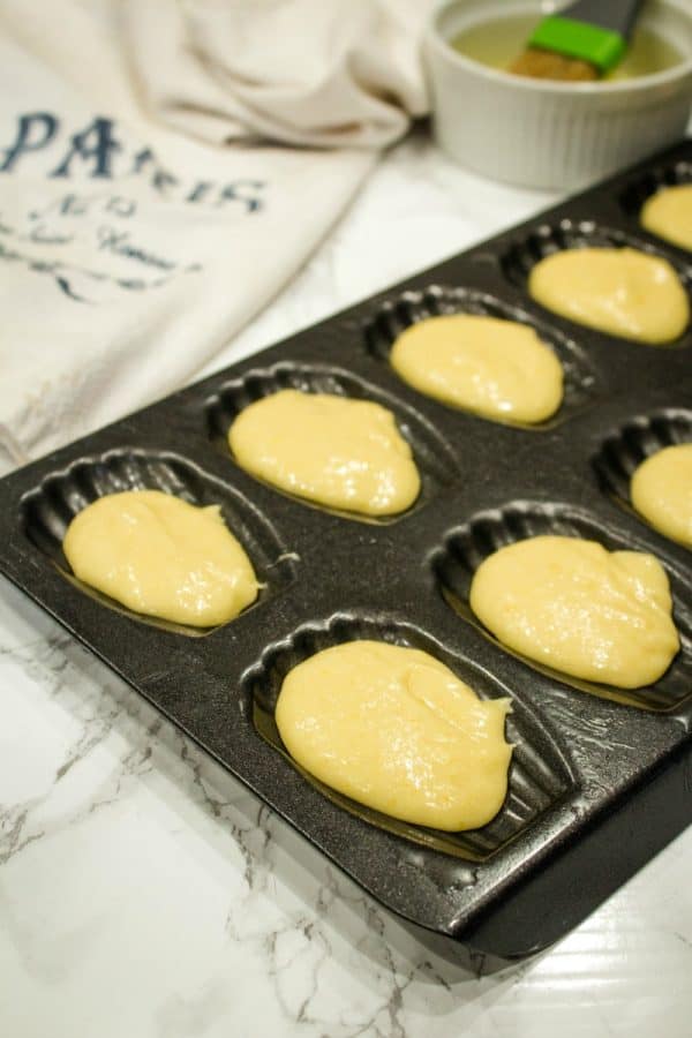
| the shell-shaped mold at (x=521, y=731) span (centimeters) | 7 |
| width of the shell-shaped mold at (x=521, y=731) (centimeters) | 4 |
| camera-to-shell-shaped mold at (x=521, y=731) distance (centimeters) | 37 |
